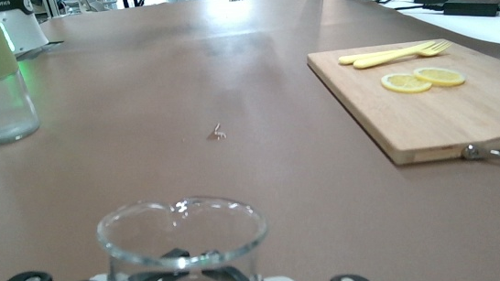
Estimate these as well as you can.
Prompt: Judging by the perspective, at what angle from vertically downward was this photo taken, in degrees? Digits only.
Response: 60

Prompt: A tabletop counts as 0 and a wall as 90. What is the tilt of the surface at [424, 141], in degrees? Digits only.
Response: 2

